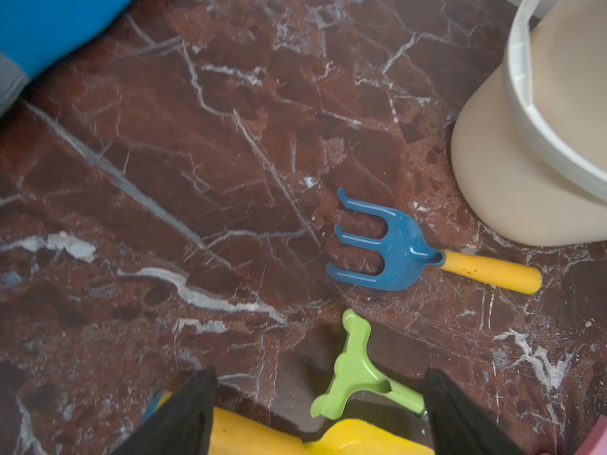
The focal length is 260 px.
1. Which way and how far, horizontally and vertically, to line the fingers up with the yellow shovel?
Move 27 millimetres right and 131 millimetres down to align with the yellow shovel.
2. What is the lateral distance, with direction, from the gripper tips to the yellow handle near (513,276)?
I'd say 183 millimetres right.
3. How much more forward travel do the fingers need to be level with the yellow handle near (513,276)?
The yellow handle near (513,276) is 140 millimetres ahead.
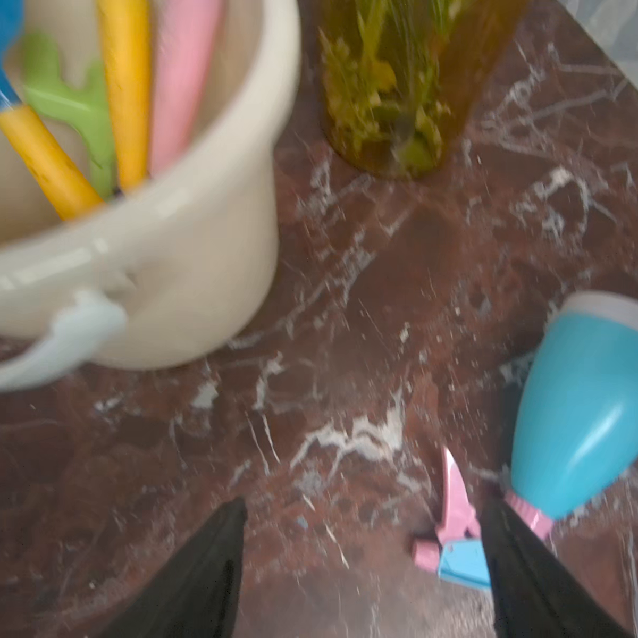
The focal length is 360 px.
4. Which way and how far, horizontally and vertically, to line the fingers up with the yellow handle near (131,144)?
Move 137 millimetres left and 77 millimetres up to align with the yellow handle near (131,144).
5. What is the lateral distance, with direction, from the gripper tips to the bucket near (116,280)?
I'd say 70 millimetres left.
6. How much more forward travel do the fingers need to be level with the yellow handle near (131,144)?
The yellow handle near (131,144) is 172 millimetres ahead.
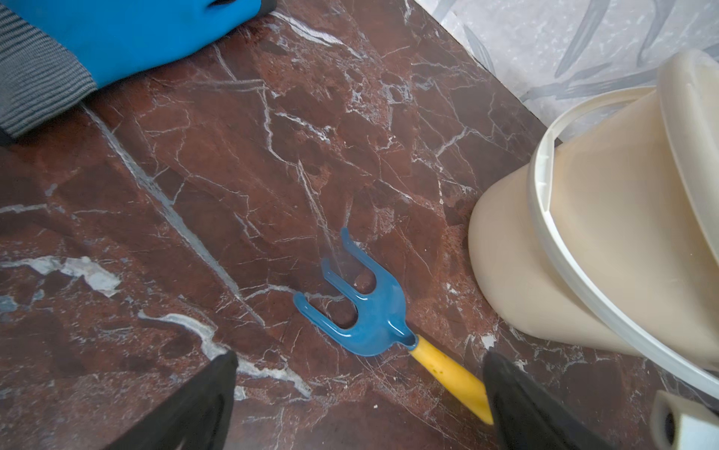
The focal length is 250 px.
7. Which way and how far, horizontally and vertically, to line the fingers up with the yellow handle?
Move 83 millimetres right and 127 millimetres down to align with the yellow handle.
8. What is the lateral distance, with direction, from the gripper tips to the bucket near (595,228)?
I'd say 159 millimetres right.
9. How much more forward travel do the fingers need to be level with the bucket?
The bucket is 86 millimetres ahead.
